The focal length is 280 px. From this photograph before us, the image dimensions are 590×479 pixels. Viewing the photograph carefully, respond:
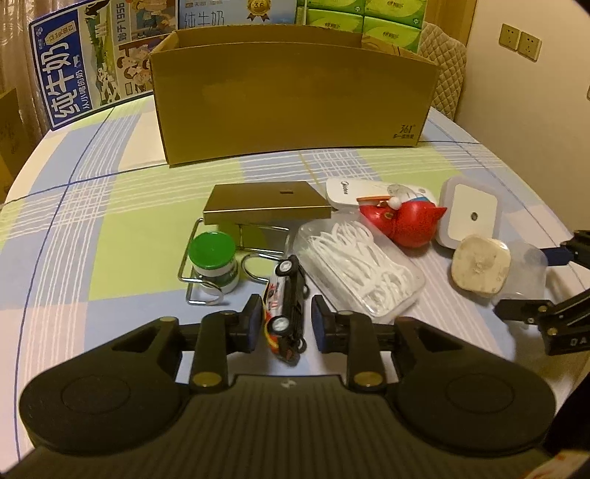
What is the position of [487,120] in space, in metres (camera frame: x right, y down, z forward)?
(0.720, -0.410, 0.739)

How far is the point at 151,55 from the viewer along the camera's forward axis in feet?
0.60

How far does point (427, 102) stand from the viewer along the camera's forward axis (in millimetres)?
296

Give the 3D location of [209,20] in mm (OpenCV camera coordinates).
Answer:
(-156, -421, 407)

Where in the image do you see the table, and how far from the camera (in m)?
[92,206], 0.228 m

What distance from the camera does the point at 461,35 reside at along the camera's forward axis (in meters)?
0.65

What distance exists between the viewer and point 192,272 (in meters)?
0.18

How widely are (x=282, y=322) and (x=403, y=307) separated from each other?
8.8cm

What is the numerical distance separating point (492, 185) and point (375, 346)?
14.56 inches

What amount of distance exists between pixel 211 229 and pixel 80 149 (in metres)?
0.28

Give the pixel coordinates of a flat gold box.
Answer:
(266, 201)

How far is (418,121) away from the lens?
1.045 feet

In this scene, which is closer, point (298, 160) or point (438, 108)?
point (298, 160)

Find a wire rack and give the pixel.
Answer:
(192, 280)

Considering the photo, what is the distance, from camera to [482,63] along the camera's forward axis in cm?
66.1

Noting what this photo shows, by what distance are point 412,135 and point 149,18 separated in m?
0.47

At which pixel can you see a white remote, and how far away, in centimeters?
[347,190], 24.4 centimeters

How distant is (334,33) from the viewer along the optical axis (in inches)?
14.84

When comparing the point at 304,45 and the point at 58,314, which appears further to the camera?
the point at 304,45

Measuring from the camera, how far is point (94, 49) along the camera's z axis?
11.64 inches

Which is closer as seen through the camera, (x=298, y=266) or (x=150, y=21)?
(x=298, y=266)
